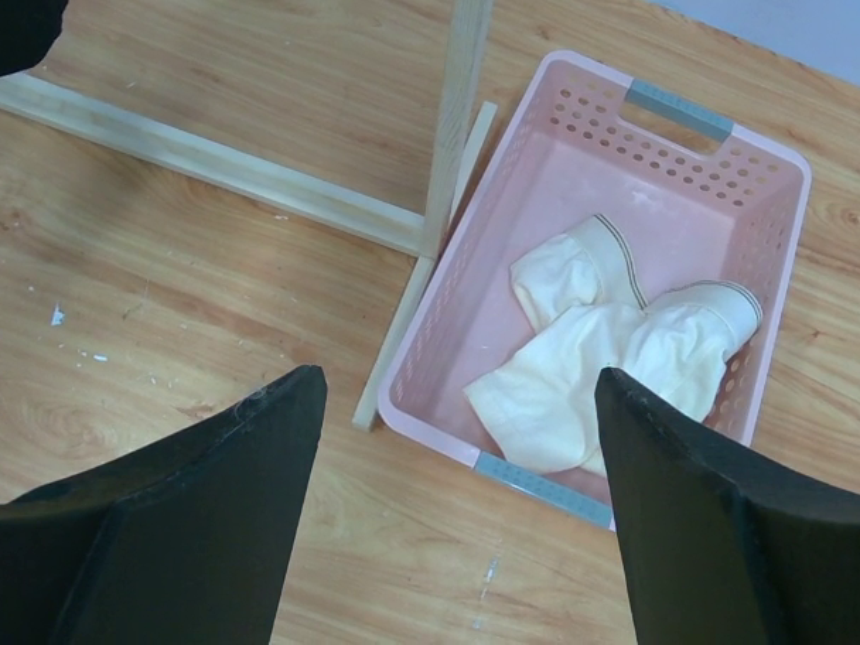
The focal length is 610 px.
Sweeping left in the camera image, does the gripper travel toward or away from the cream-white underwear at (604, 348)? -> away from
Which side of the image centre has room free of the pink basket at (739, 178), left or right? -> left
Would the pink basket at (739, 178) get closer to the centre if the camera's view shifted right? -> yes
